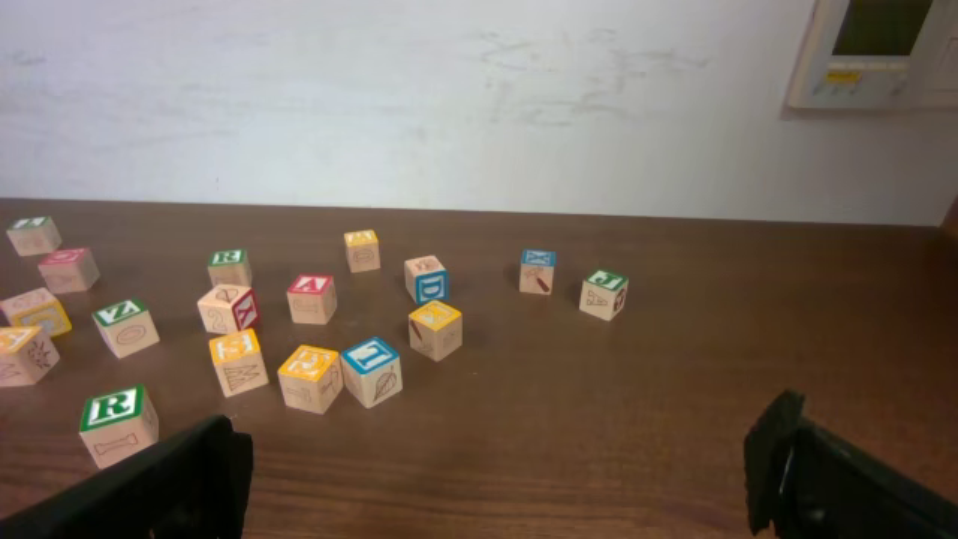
From the image, the width of the block near (370, 360) is estimated at 4 centimeters.
Looking through the camera, the block near (370, 360) is about 33 centimeters away.
